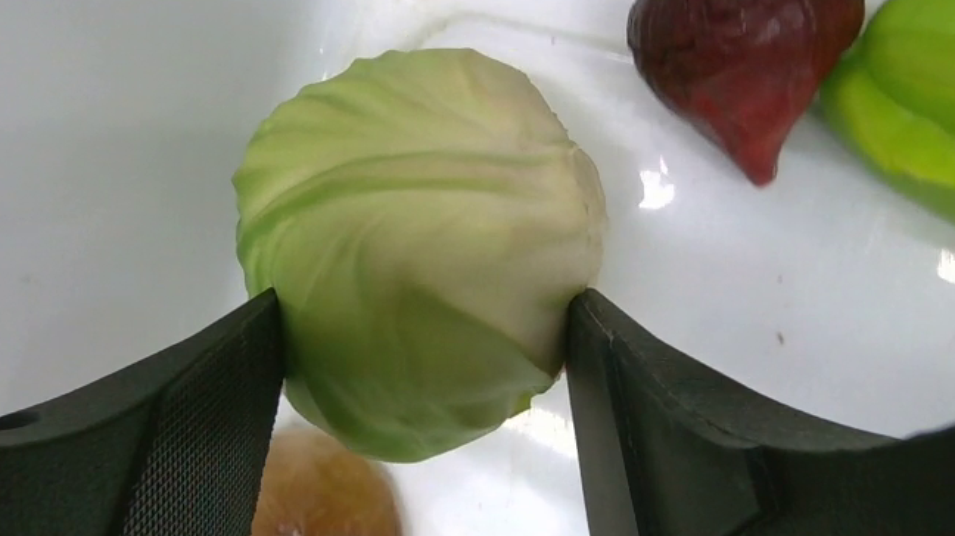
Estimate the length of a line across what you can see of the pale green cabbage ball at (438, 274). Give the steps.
True size ~ 8.6 cm
Endpoints: (356, 61), (497, 426)
Apparent size = sqrt((497 - 356)**2 + (426 - 61)**2) = 391 px
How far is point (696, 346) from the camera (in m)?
0.187
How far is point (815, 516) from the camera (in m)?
0.051
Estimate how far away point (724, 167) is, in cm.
18.1
